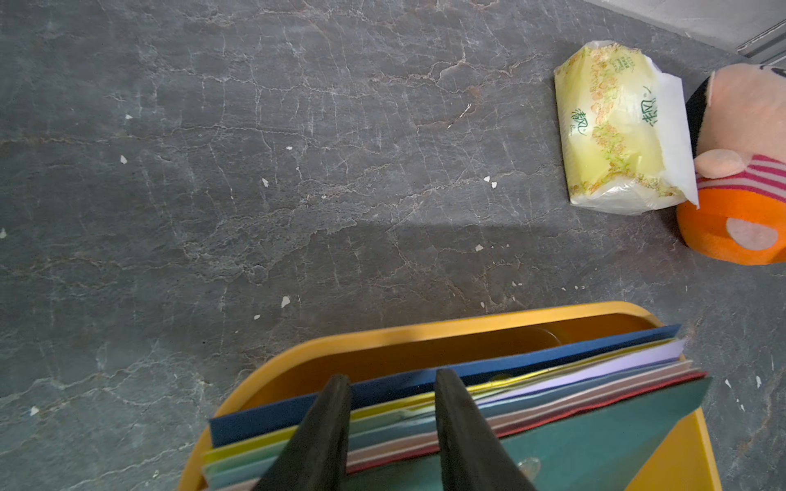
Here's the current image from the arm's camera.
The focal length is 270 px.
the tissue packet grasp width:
12 cm.
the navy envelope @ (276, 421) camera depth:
9 cm.
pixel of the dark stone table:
(254, 170)
